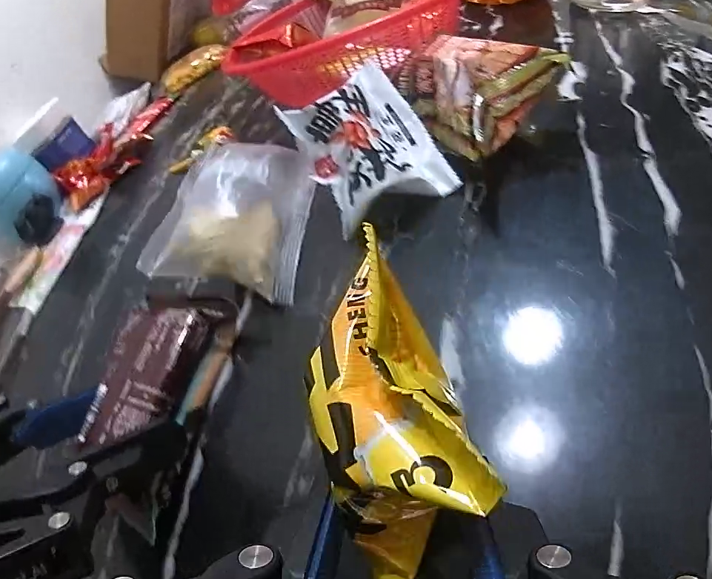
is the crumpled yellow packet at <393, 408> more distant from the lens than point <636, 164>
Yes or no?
no

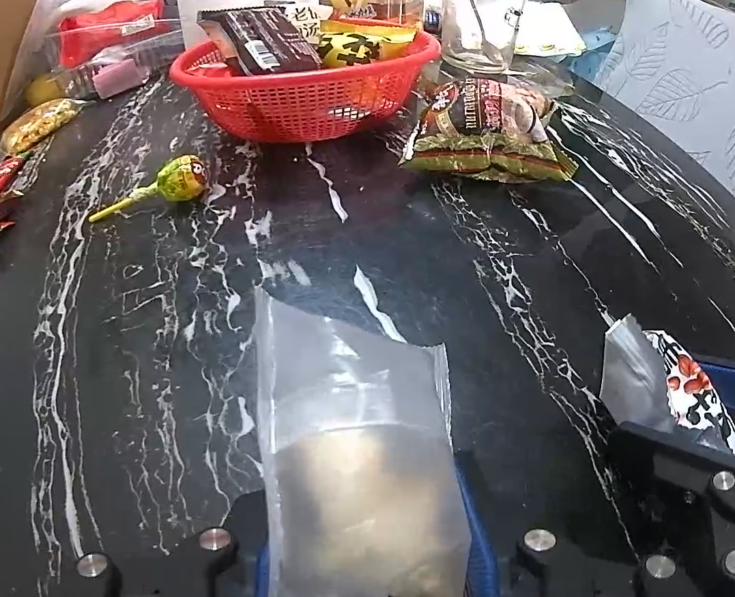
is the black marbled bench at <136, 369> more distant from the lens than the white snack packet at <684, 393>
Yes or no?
yes

